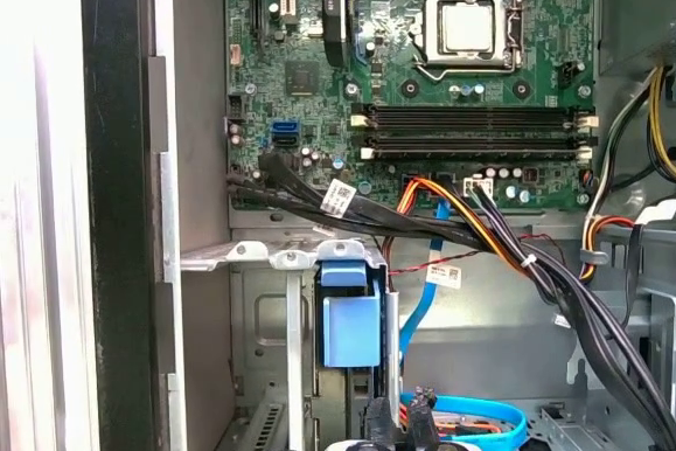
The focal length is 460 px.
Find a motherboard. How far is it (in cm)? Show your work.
Position in the image: (385, 68)
Edges: (228, 80), (592, 80)
Apparent size = 592 − 228 = 364 px
Actual size ≈ 24.3 cm
Distance from the camera = focal length × actual size / apparent size = 460 × 24.3 / 364 = 30.7 cm
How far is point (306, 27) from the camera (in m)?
0.300
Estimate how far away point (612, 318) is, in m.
0.241
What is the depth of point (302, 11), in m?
0.299
